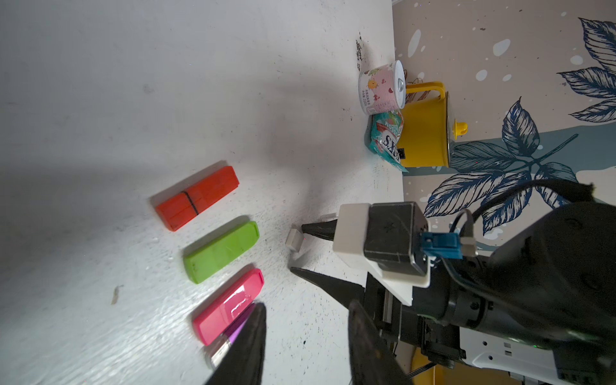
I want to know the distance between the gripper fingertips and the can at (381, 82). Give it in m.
0.365 m
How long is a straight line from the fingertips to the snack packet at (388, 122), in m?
0.404 m
